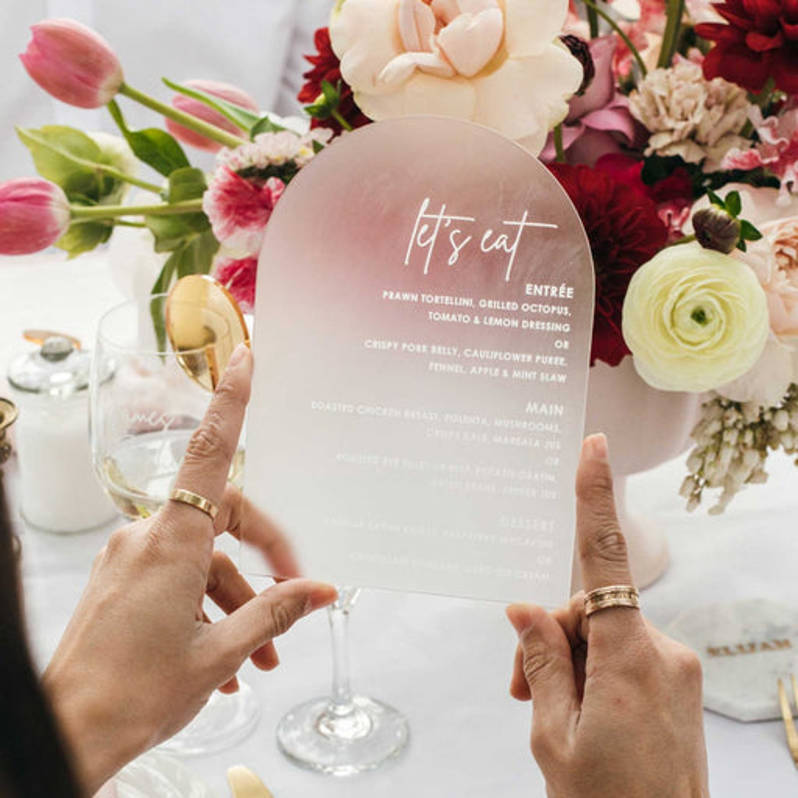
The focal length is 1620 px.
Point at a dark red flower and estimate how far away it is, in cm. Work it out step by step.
Pixel: (611, 247)
Edges: (605, 173), (621, 360)
Size in the image = √((621 − 605)² + (360 − 173)²) = 188 px
Actual size ≈ 8.0 cm
Distance = focal length × actual size ÷ size in the image = 1620 × 8.0 ÷ 188 = 68.9 cm
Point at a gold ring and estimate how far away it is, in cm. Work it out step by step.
Pixel: (611, 597)
Edges: (585, 603), (639, 594)
Size in the image = √((639 − 585)² + (603 − 594)²) = 55 px
Actual size ≈ 2.1 cm
Distance = focal length × actual size ÷ size in the image = 1620 × 2.1 ÷ 55 = 61.9 cm
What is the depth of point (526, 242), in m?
0.62
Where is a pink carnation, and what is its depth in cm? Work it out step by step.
Pixel: (240, 208)
Edges: (239, 175), (243, 253)
Size in the image = √((243 − 239)² + (253 − 175)²) = 78 px
Actual size ≈ 3.5 cm
Distance = focal length × actual size ÷ size in the image = 1620 × 3.5 ÷ 78 = 72.7 cm
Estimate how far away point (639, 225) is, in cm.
69.1
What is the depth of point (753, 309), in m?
0.67
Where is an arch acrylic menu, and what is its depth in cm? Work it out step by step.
Pixel: (424, 365)
Edges: (420, 117), (424, 589)
Size in the image = √((424 − 420)² + (589 − 117)²) = 472 px
Actual size ≈ 18.4 cm
Distance = focal length × actual size ÷ size in the image = 1620 × 18.4 ÷ 472 = 63.2 cm
